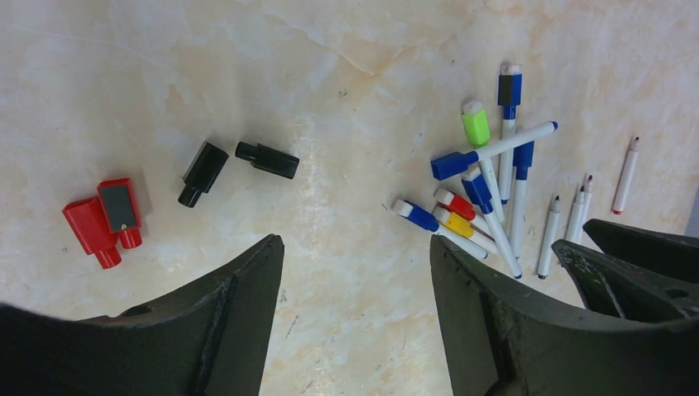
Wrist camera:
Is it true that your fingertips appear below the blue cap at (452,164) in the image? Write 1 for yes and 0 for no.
1
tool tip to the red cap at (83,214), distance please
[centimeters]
12.4 cm
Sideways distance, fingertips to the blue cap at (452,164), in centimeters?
right by 6.9 cm
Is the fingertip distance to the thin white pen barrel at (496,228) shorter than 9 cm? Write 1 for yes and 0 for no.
0
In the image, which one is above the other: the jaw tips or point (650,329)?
the jaw tips
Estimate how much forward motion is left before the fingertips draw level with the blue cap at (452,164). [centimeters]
10.0 cm
